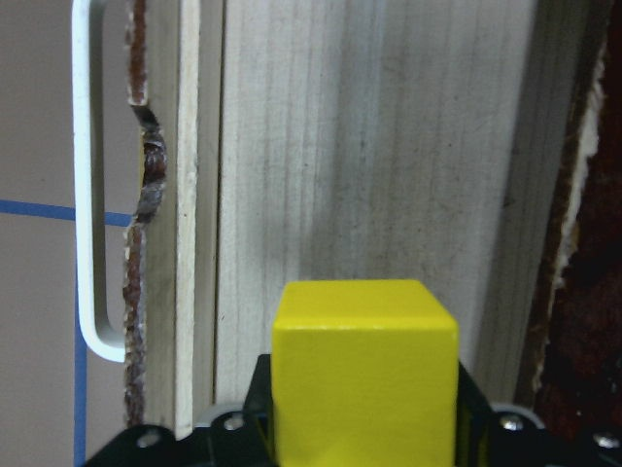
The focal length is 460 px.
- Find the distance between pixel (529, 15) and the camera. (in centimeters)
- 21.3 centimeters.
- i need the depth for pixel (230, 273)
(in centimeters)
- 23.7 centimeters.
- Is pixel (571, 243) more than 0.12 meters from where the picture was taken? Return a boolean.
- True
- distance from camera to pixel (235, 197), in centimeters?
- 23.1 centimeters.
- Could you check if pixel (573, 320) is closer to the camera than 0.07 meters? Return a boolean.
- False
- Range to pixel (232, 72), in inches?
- 8.7 inches.
